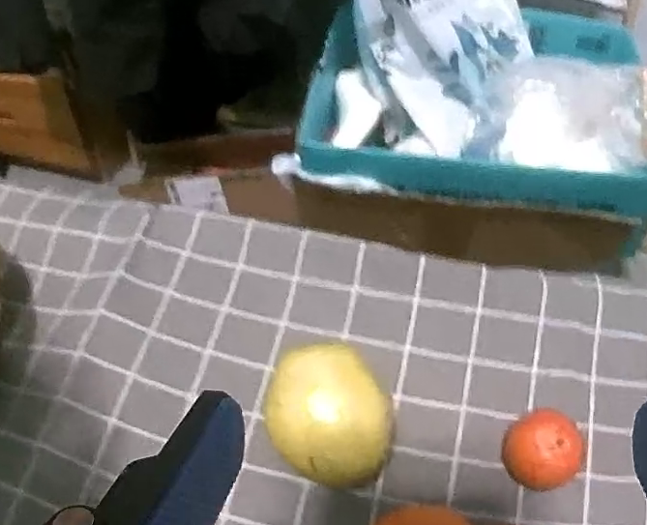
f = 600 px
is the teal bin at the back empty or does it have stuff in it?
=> It has stuff in it, including plastic bags.
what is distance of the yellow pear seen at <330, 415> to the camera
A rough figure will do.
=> Around 292 mm
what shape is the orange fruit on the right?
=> It's roughly round, like a ball.
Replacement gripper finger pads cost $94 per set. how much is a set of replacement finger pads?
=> $94 per set
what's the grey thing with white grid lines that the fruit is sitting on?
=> a checked cloth
